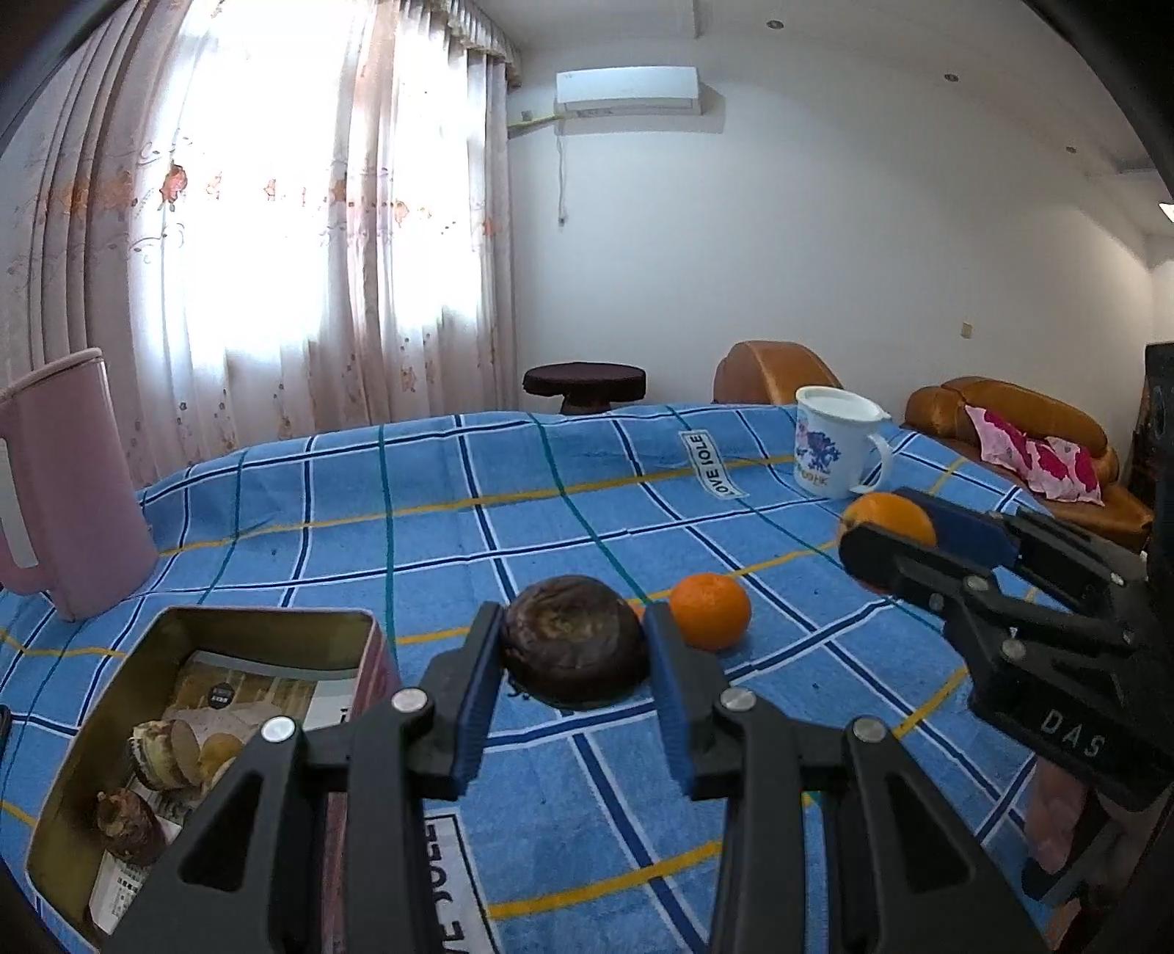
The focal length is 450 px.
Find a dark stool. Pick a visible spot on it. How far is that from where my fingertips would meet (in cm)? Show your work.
Where the fingertips would meet: pixel (573, 618), depth: about 13.1 cm
Dark stool: pixel (588, 385), depth: about 203.3 cm
Ahead = object depth - fingertip depth = 203.3 - 13.1 = 190.2 cm
Right of the fingertips: about 7.0 cm
Down from the fingertips: about -57.4 cm
Total distance = sqrt(ahead^2 + right^2 + down^2) = sqrt(190.2^2 + 7.0^2 + (-57.4)^2) = 198.8 cm
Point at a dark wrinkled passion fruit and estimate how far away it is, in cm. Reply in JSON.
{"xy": [572, 641], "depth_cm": 10.2}
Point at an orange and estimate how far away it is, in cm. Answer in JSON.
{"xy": [711, 604], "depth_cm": 22.2}
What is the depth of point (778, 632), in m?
0.235
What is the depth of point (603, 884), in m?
0.115
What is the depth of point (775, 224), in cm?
194.7
